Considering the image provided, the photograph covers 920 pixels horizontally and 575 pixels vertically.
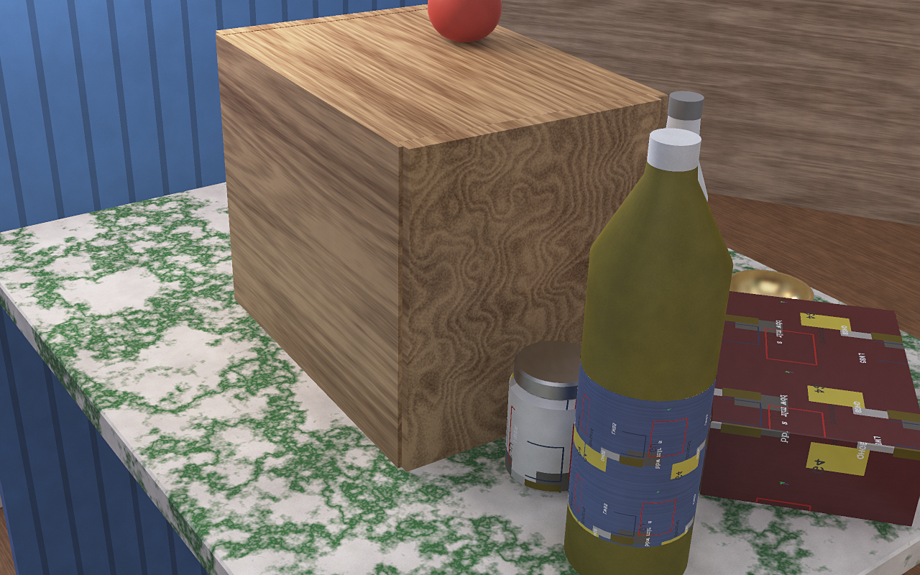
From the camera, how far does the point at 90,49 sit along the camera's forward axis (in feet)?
4.051

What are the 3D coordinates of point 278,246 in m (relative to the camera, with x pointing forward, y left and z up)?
(0.999, 0.159, 0.036)

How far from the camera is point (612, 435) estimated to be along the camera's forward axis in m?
0.724

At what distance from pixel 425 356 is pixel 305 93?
0.732 feet

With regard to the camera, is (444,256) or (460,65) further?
(460,65)

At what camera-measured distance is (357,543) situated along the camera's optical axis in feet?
2.666

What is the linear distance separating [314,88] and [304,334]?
22.8 cm

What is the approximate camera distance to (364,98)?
860mm

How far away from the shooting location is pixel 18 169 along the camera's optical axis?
1.239 meters

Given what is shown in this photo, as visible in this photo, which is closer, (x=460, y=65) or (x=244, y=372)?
(x=460, y=65)

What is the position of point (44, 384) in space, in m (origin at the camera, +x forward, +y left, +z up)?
(1.359, 0.494, -0.116)

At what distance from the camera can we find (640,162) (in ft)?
2.925

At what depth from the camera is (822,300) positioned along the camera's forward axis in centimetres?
116.5

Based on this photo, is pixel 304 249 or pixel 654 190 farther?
pixel 304 249

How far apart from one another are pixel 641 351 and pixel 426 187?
19.7 centimetres

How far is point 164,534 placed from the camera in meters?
1.556

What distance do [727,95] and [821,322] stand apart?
7.854ft

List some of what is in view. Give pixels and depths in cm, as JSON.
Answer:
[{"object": "bottle", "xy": [647, 370], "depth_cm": 69.4}, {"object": "jar", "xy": [543, 415], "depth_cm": 83.3}]
